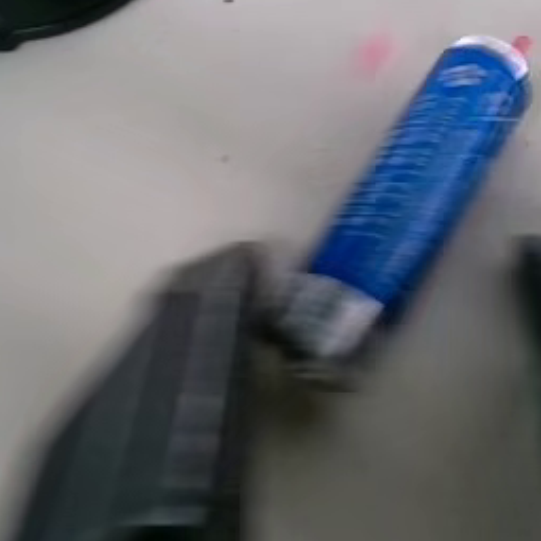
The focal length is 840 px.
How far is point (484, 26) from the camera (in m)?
0.128
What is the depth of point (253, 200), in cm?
11.6
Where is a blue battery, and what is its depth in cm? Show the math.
Pixel: (357, 285)
Endpoints: (365, 175), (450, 231)
Apparent size = √((450 - 365)² + (231 - 175)²) = 102 px
True size ≈ 1.2 cm
Depth = focal length × true size / apparent size = 840 × 1.2 / 102 = 9.9 cm
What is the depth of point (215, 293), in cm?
8.2
